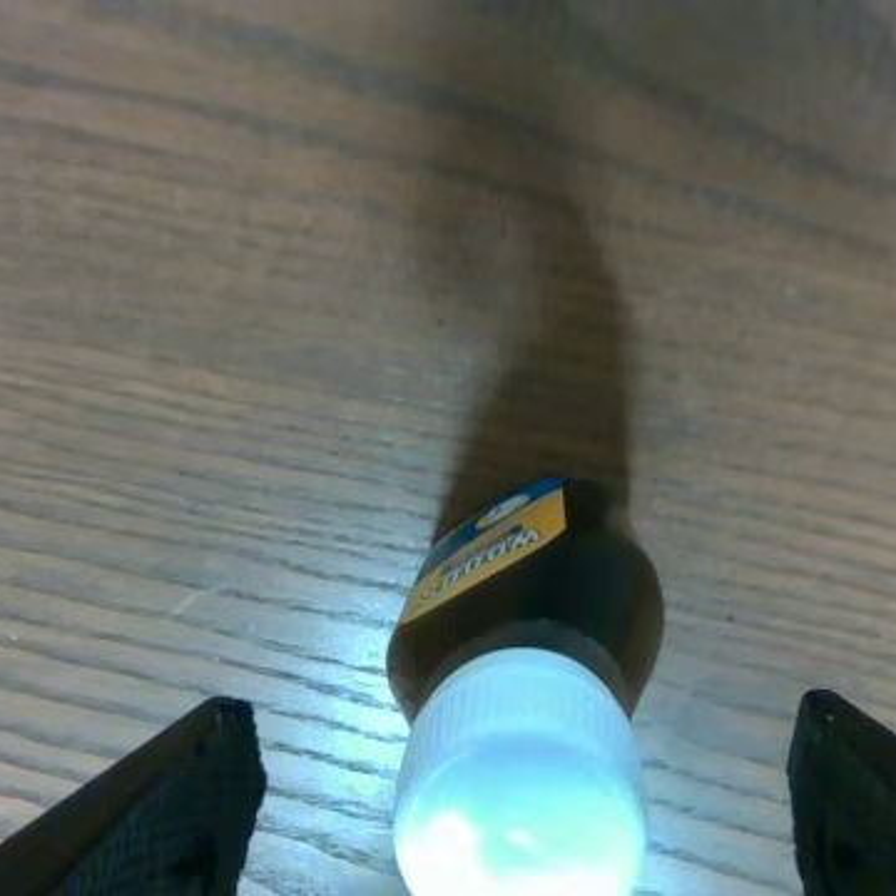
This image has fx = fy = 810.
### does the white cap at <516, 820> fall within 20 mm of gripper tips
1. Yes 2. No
1. Yes

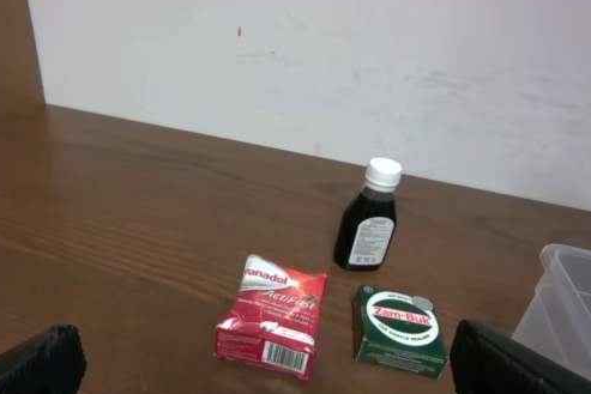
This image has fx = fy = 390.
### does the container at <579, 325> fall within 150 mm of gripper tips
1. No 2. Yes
1. No

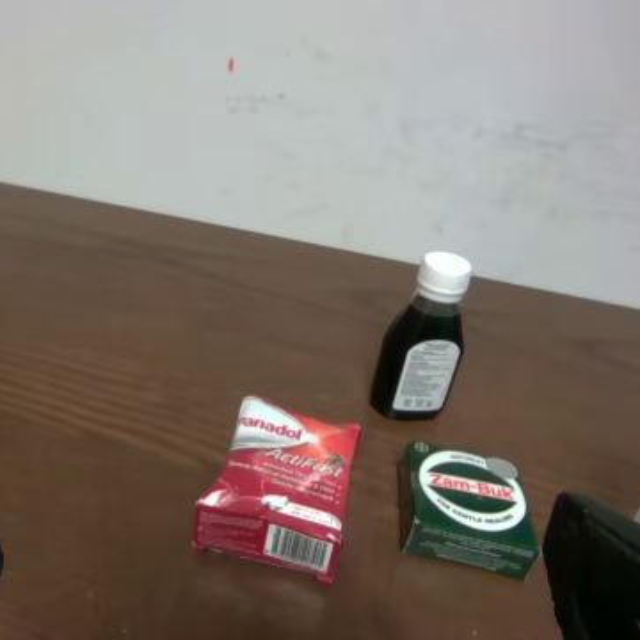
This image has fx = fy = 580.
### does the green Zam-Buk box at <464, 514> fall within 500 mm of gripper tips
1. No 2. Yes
2. Yes

